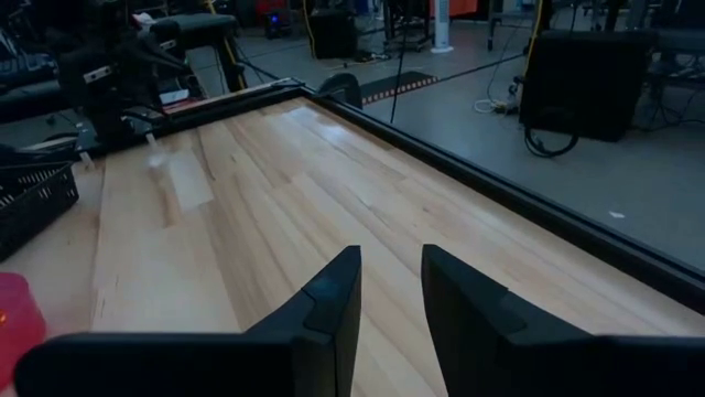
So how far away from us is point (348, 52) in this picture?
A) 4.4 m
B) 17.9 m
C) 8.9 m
A
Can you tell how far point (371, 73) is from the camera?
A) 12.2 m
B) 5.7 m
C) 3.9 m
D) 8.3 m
C
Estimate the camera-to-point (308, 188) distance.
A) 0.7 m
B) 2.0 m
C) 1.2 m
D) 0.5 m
D
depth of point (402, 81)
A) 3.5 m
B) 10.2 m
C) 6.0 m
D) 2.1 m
A
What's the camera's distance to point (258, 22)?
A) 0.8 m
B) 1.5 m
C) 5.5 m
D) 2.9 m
C
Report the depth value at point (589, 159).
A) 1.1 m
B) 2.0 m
B
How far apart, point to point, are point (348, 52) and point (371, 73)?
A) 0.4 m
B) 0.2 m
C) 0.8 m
C
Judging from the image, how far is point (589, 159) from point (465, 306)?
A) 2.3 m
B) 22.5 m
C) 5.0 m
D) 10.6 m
A
